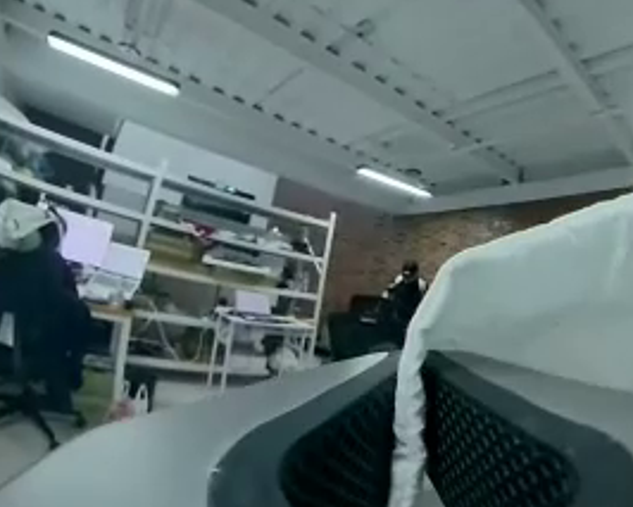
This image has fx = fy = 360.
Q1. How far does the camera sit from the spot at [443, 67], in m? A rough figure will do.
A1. 2.34 m.

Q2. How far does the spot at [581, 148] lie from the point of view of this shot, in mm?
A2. 2974 mm.

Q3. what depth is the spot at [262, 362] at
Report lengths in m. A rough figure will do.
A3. 3.79 m.

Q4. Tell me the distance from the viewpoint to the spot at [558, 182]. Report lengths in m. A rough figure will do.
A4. 3.41 m.

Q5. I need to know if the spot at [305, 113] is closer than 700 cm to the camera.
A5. Yes.

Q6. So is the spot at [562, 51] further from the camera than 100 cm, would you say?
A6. Yes.

